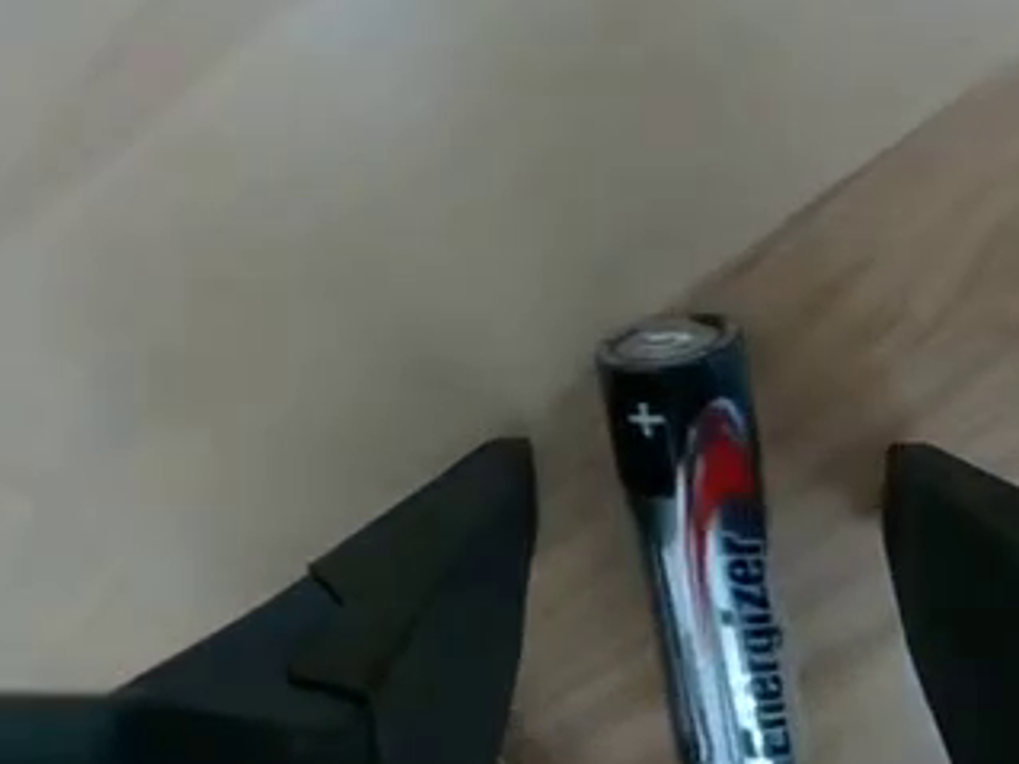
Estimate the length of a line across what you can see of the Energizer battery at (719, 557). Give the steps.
True size ≈ 1.1 cm
Edge pixels: (647, 568), (764, 551)
Apparent size = √((764 − 647)² + (568 − 551)²) = 118 px
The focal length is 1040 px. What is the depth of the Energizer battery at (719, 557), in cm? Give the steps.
Distance from the camera = focal length × true size ÷ apparent size = 1040 × 1.1 ÷ 118 = 9.7 cm
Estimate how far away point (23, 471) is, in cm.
10.3
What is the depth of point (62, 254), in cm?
9.5
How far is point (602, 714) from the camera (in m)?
0.12
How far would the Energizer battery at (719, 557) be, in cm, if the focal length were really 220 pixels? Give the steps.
Distance from the camera = focal length × true size ÷ apparent size = 220 × 1.1 ÷ 118 = 2.1 cm
